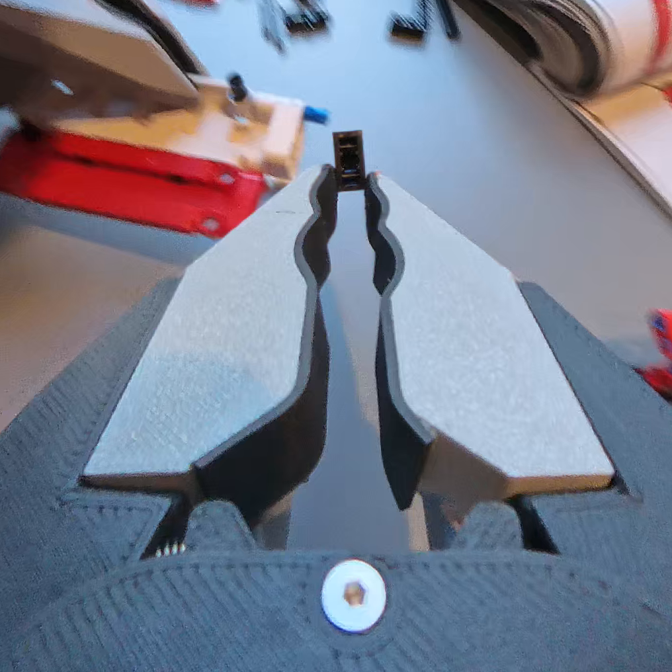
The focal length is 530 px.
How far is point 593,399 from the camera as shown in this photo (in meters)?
0.077

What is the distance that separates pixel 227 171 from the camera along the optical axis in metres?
0.160

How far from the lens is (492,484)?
6.9cm

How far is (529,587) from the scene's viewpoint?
5.6cm

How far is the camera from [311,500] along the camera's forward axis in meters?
0.177

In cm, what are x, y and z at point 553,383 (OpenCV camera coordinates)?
(3.1, 0.6, 7.8)

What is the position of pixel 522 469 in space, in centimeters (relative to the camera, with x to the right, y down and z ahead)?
(2.3, 1.5, 6.9)

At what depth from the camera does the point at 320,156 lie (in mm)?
229

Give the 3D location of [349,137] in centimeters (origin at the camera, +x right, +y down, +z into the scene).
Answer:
(0.4, -5.5, 13.7)

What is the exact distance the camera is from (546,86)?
0.906ft

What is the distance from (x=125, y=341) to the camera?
8.5cm

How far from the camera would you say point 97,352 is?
0.084 m
